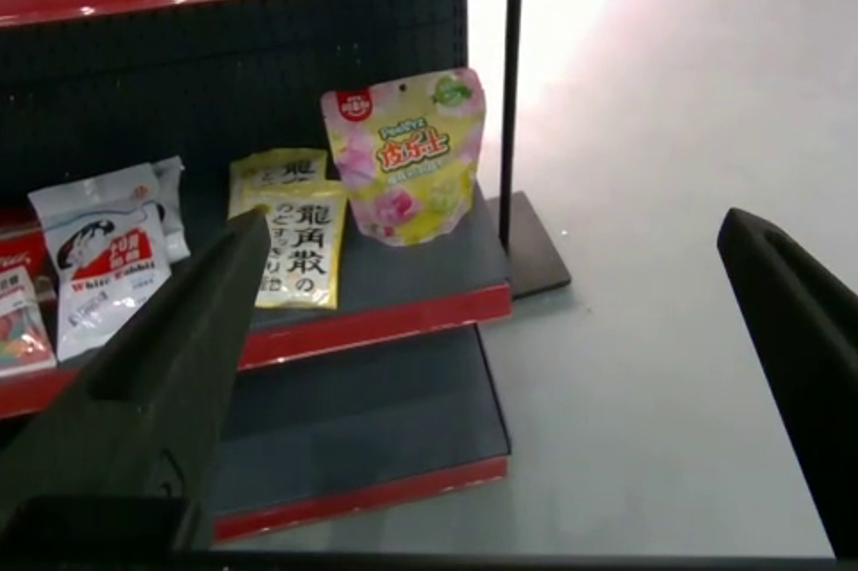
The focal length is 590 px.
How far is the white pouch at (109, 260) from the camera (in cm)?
63.9
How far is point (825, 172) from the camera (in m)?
1.631
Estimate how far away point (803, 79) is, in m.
1.862
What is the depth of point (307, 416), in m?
1.031
